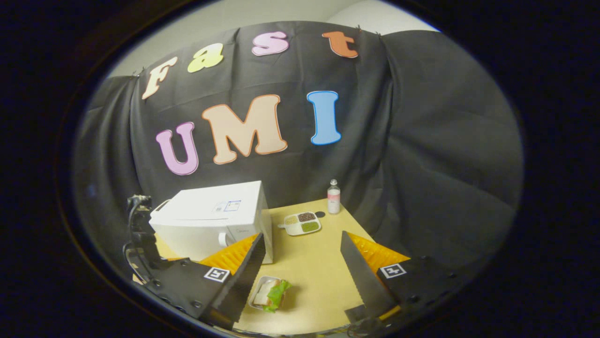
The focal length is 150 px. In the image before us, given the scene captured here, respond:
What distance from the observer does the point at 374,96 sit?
2.178 feet

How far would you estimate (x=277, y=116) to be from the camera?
63.2 centimetres

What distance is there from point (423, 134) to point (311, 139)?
0.597 m

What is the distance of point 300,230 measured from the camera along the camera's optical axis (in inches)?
24.16

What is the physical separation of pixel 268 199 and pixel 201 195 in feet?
1.190

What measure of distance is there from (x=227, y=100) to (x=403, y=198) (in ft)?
3.701

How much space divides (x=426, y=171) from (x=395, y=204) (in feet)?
1.189

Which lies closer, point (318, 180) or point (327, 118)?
point (327, 118)

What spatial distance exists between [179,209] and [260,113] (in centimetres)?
56.4

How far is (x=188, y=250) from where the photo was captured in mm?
368

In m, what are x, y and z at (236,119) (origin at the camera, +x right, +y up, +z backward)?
(-0.287, 0.271, -0.594)

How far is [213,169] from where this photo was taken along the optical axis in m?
0.663

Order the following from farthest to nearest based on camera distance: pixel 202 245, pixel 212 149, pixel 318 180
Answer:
1. pixel 318 180
2. pixel 212 149
3. pixel 202 245

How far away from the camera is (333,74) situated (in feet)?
1.965

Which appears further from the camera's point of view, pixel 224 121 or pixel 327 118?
pixel 327 118

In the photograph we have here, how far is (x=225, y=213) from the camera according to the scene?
0.389 metres

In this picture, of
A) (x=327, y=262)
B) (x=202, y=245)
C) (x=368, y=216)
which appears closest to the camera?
(x=202, y=245)

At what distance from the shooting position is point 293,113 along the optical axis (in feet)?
2.105

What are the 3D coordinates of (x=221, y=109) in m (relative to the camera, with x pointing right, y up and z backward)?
(-0.358, 0.330, -0.558)

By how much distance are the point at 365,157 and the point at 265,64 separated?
2.617 ft

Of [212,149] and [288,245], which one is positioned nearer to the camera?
[288,245]

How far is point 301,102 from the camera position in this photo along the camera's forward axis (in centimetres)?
62.8

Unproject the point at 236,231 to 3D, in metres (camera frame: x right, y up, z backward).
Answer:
(-0.166, -0.172, -0.345)
